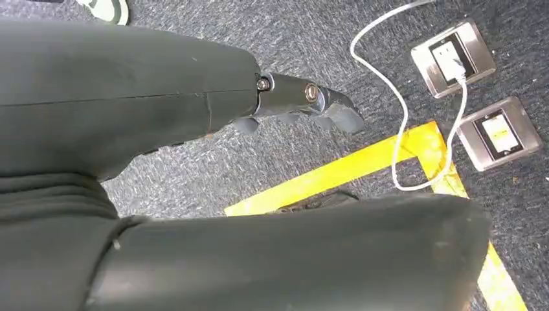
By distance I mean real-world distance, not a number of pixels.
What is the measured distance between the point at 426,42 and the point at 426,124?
0.15 m

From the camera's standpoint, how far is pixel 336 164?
63.0 cm

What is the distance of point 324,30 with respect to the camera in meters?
0.57

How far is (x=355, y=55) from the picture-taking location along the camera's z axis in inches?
22.07

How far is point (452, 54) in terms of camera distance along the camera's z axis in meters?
0.50

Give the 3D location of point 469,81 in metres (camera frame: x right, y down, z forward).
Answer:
(0.349, -0.138, 0.503)

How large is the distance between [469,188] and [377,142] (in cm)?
19.7

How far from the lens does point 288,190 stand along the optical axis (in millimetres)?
683

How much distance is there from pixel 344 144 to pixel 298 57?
213mm

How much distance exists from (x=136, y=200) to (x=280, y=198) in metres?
0.47

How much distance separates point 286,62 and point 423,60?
0.27 m

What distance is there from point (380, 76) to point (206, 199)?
21.21 inches

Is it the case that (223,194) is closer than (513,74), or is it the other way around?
(513,74)

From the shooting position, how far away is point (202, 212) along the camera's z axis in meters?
0.79

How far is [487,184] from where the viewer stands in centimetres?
53.3

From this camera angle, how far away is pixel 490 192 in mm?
533

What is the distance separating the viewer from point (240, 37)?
62.7 centimetres

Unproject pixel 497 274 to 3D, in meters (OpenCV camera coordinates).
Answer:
(0.445, 0.239, 0.558)

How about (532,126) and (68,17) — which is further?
(68,17)

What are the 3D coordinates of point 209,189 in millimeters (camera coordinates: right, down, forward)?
(-192, 90, 765)

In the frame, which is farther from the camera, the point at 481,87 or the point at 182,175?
the point at 182,175
